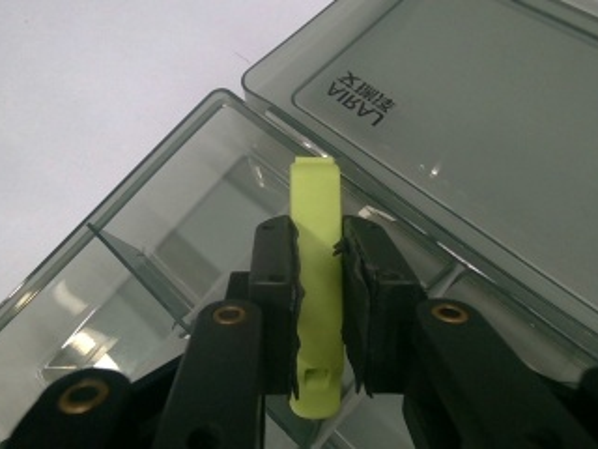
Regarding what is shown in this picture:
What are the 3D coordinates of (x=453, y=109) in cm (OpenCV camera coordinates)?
(6.2, -4.6, 16.5)

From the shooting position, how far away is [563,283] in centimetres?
14.1

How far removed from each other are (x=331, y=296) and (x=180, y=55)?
6.40 inches

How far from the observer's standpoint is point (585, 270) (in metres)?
0.142

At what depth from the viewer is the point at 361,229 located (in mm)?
90

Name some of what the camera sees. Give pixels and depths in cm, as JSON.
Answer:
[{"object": "yellow-green clip", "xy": [316, 281], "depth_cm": 9.0}]

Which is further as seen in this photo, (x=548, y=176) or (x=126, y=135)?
(x=126, y=135)

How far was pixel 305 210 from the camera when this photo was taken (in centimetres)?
9.1

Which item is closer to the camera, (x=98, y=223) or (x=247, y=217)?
(x=98, y=223)

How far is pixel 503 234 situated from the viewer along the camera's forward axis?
147 millimetres

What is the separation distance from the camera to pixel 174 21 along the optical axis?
20.7 cm

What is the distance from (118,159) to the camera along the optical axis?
18.4 centimetres

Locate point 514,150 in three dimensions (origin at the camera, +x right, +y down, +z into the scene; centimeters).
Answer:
(8.3, -2.8, 15.9)

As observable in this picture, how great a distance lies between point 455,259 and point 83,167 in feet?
0.539

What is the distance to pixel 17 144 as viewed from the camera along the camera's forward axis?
0.635ft

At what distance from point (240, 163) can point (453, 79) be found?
3.76 inches

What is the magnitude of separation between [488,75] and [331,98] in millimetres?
67

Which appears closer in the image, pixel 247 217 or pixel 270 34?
pixel 247 217
